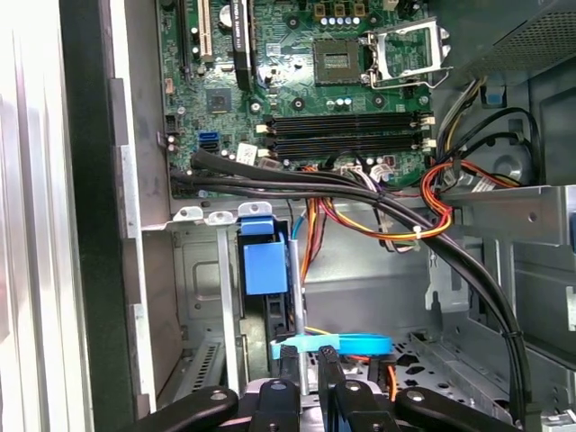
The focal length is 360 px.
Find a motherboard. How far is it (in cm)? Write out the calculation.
Position in the image: (266, 89)
Opposite edges: (163, 92), (427, 92)
Size in the image = 427 - 163 = 264 px
True size ~ 24.2 cm
Distance = focal length * true size / size in the image = 360 * 24.2 / 264 = 33.0 cm
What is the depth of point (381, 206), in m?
0.270
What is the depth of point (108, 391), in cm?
16.4
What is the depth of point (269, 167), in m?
0.263
